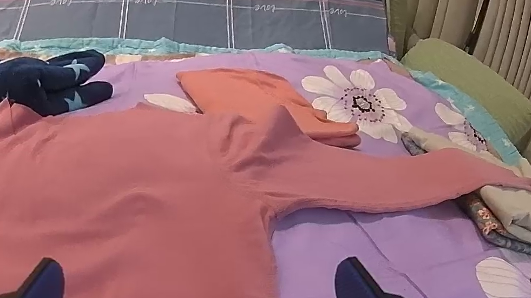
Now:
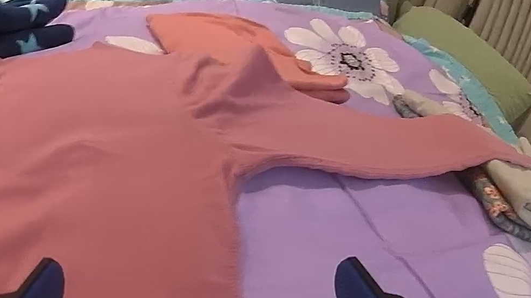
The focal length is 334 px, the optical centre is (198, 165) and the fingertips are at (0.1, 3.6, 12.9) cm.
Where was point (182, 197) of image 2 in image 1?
[230, 236]
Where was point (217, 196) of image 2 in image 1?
[256, 234]
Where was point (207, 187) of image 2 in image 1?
[247, 228]
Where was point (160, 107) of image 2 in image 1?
[203, 164]
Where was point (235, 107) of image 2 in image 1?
[265, 161]
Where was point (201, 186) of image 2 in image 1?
[242, 227]
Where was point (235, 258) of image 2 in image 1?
[273, 280]
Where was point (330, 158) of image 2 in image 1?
[343, 198]
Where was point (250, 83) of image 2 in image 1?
[276, 140]
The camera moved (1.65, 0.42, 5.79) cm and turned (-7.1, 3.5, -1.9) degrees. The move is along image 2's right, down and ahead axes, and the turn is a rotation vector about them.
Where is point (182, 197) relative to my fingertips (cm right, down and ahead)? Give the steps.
Match in image 1: (230, 236)
Lens distortion: small
Without the rotation = (230, 236) rotated by (7.1, -3.5, 1.9) degrees = (207, 194)
Disparity in x = 207 - 182 = 25 px
Pixels from centre = 207 - 198 = 9 px
Depth = (focal length * move right - pixels from centre * move ahead) / disparity = (334 * 1.65 - 9 * 5.79) / 25 = (551.1 - 52.11) / 25 = 498.99 / 25 = 20.0 cm
Right of the camera = (x - centre x) * depth / focal length = (182 - 198) * 20.0 / 334 = -1.0 cm
Down from the camera = (y - centre y) * depth / focal length = (197 - 165) * 20.0 / 334 = 1.9 cm
Offset = (right, down, depth) - fingertips = (-1.0, 1.9, 20.0) - (0.1, 3.6, 12.9) = (-1.1, -1.7, 7.1) cm
Is that point where the fingertips would close? no
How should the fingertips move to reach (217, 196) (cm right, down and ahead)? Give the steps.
Match in image 1: (256, 234)
Lens distortion: too large to triangulate
Depth ~ 19.5 cm
Right of the camera = (x - centre x) * depth / focal length = (217 - 198) * 19.5 / 334 = 1.1 cm
Down from the camera = (y - centre y) * depth / focal length = (196 - 165) * 19.5 / 334 = 1.8 cm
Offset = (right, down, depth) - fingertips = (1.1, 1.8, 19.5) - (0.1, 3.6, 12.9) = (1.0, -1.8, 6.6) cm
Is that point where the fingertips would close? no
